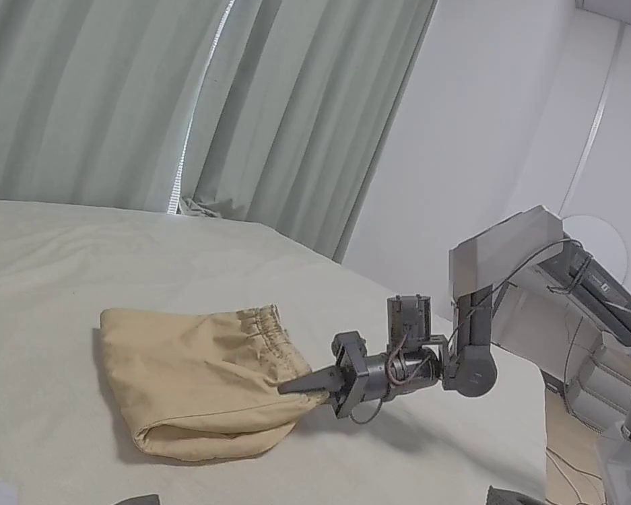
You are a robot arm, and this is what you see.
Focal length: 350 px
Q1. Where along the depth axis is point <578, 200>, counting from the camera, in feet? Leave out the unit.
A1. 7.4

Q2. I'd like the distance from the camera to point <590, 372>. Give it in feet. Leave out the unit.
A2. 5.9

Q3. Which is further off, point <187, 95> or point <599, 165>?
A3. point <599, 165>

